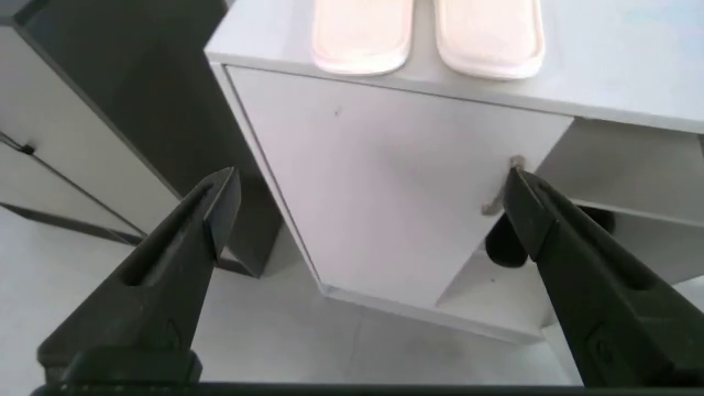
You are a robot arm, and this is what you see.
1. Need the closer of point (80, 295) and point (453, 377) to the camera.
point (453, 377)
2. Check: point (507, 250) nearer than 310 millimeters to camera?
no
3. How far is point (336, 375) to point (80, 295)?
714 millimeters
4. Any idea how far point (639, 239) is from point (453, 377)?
475 millimeters
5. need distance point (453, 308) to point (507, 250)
226 millimeters
